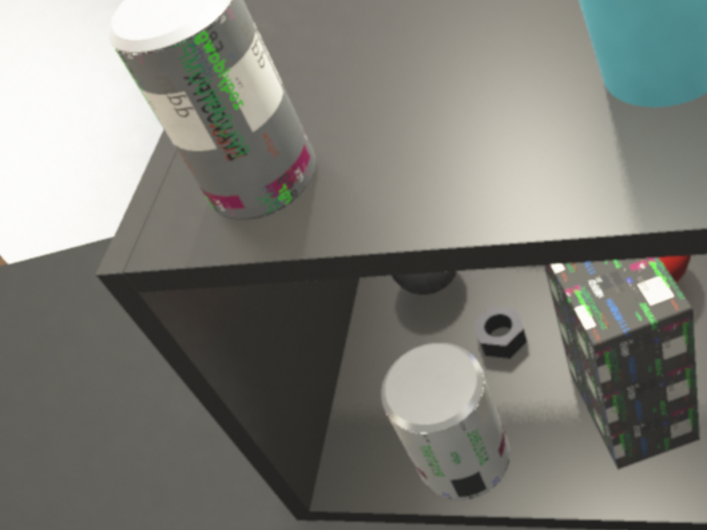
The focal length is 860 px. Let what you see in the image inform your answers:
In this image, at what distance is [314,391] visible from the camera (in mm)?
723

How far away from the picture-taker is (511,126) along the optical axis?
462 millimetres

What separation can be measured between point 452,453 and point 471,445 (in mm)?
14

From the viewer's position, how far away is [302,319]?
0.710 metres

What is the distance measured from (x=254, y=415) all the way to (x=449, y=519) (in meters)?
0.175

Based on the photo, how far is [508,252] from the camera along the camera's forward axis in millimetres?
414

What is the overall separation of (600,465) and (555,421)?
51 mm

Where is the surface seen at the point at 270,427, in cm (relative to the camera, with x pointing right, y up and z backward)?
(-6.1, -12.0, -64.2)

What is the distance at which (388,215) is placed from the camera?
44.6 centimetres

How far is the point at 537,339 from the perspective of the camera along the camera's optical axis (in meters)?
0.735

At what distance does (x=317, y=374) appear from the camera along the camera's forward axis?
0.731 meters

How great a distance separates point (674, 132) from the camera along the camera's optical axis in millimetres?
421

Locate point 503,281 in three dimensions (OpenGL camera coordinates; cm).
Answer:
(13.7, -1.5, -78.8)

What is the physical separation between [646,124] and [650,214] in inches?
2.42

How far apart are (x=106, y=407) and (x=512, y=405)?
409 mm

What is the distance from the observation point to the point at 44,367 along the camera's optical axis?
3.049 ft

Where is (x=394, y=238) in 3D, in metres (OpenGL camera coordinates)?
(0.021, 0.013, -0.434)
